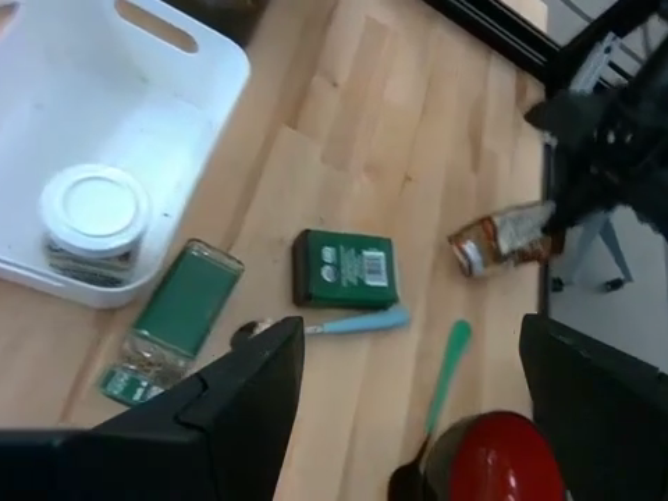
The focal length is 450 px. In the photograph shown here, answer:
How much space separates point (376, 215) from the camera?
0.43 meters

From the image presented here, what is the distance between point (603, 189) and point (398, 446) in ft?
0.92

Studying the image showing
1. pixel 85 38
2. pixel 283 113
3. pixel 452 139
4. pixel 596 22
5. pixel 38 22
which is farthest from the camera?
pixel 596 22

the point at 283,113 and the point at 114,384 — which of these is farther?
the point at 283,113

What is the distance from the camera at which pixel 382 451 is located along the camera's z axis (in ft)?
1.15

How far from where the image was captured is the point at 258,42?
17.17 inches

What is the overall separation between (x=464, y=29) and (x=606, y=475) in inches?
24.55

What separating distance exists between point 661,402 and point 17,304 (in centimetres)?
33.5

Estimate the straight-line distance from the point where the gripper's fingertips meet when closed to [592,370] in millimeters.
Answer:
42

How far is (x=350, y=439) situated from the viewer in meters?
0.34

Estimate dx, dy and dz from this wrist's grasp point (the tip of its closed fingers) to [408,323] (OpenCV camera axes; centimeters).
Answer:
(4.7, 4.5, 29.2)

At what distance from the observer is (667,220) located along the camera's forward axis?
336mm

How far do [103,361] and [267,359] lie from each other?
0.26 metres

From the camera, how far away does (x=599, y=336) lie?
1.71 meters

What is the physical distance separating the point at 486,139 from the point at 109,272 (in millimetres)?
441

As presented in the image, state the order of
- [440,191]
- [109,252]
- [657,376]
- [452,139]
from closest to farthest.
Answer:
[657,376]
[109,252]
[440,191]
[452,139]

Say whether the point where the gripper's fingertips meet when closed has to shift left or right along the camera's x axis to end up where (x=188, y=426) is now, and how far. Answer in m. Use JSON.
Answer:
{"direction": "left", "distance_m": 0.039}

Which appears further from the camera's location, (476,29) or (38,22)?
(476,29)

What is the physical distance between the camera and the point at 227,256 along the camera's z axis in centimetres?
31.3

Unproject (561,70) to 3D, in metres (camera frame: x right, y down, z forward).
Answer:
(0.319, -0.253, 0.604)

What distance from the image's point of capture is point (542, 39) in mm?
619

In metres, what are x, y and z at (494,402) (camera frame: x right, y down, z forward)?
(0.151, 0.143, 0.408)

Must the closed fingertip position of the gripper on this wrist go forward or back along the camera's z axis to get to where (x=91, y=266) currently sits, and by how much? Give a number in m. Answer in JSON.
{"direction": "forward", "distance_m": 0.126}

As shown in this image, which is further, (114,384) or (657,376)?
(114,384)

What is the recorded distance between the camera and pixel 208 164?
0.38 m

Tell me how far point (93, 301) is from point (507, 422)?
11.81 inches

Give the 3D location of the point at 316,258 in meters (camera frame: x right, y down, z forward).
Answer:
(-0.013, 0.006, 0.352)
